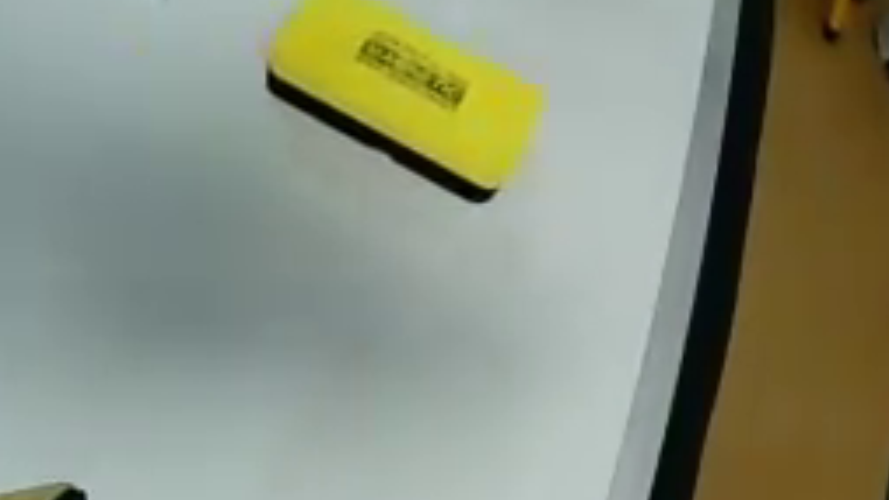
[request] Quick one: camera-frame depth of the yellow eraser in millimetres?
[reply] 290 millimeters
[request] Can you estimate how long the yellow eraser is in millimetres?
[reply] 113 millimeters
